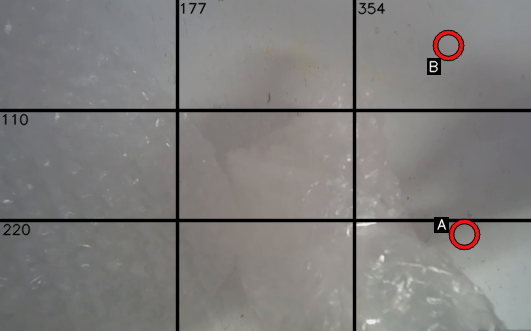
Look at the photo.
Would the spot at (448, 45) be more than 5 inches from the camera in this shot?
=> yes
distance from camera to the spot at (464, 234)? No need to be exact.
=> roughly 8 inches
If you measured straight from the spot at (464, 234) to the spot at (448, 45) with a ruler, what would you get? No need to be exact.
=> roughly 5 inches
